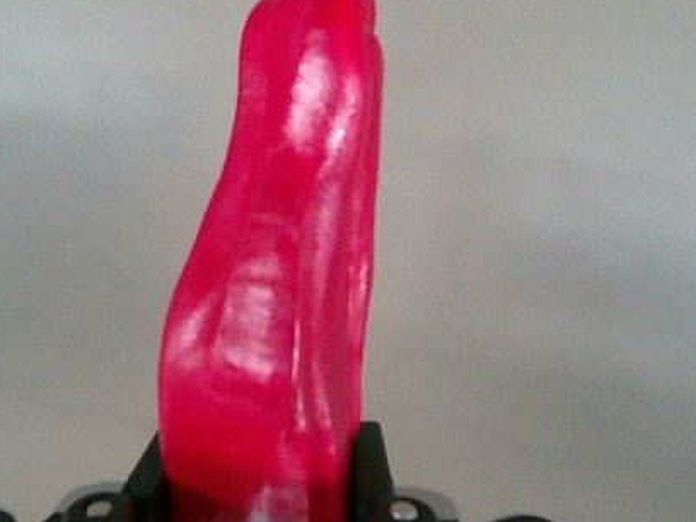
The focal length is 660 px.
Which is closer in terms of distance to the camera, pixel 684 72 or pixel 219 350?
pixel 219 350

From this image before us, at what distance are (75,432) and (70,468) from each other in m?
0.02

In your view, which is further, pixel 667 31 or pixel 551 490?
pixel 551 490

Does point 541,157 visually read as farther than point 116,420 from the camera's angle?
No

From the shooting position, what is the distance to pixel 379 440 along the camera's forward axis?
0.494 ft

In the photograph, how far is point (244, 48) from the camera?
0.12m

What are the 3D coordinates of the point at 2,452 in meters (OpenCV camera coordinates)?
(-0.184, 0.102, 0.343)

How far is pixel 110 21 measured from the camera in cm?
31.4

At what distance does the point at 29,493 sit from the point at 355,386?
0.29m

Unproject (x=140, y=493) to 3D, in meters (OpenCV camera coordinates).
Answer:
(-0.039, 0.044, 0.125)

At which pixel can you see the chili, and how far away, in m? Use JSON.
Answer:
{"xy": [280, 260], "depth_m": 0.115}

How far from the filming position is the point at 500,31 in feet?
1.02

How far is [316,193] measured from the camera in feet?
0.37

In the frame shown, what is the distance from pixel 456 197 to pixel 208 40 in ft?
0.47

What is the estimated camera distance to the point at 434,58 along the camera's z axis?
0.31 metres

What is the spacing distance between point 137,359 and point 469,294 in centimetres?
17.1

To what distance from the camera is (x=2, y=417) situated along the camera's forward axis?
34.1 cm

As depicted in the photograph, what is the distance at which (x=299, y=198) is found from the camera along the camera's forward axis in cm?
11.3
